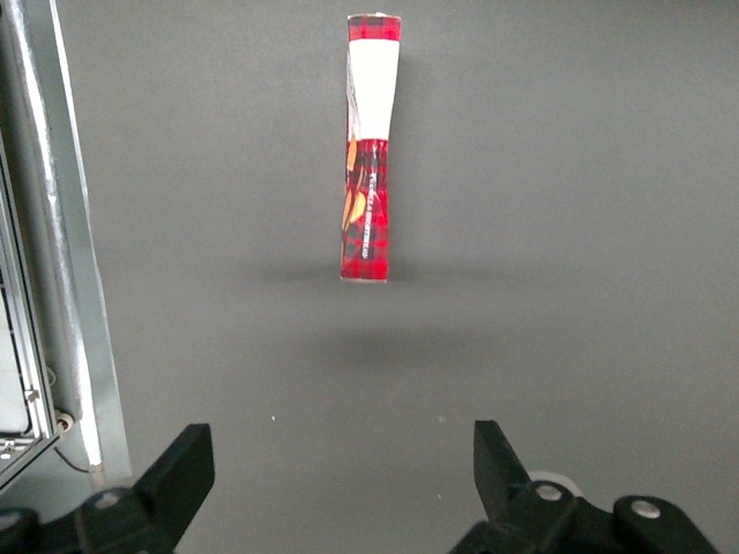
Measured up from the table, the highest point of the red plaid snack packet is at 11 centimeters.
